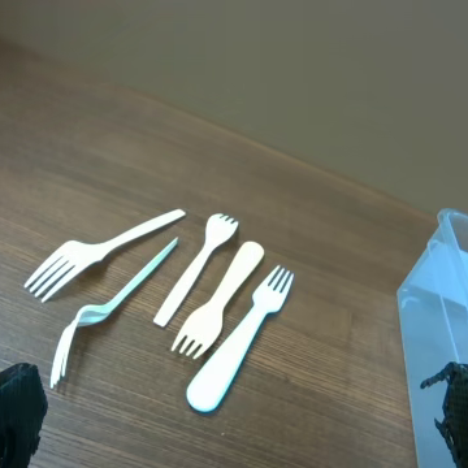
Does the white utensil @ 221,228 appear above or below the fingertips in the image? Above
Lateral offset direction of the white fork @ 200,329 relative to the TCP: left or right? Left
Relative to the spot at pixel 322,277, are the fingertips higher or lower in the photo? Lower
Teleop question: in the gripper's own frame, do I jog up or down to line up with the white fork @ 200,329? Down
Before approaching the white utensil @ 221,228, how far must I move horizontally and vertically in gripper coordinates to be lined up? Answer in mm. 24 mm left; 103 mm down
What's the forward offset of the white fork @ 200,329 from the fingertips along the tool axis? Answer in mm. About 177 mm
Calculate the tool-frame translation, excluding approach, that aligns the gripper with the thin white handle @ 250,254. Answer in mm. 3 mm right; 120 mm down
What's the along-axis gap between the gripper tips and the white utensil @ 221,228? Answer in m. About 0.301 m
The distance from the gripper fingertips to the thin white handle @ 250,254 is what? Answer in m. About 0.305 m
